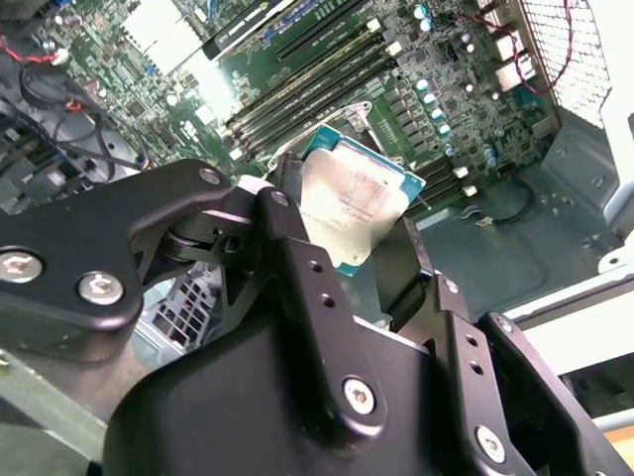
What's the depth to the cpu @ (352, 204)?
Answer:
6 inches
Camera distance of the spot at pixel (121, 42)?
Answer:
12 inches
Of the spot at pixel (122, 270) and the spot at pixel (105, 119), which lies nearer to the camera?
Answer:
the spot at pixel (122, 270)
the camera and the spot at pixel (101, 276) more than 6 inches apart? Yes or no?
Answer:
no
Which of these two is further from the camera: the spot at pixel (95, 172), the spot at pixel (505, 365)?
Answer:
the spot at pixel (95, 172)
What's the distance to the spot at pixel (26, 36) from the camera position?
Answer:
12 inches
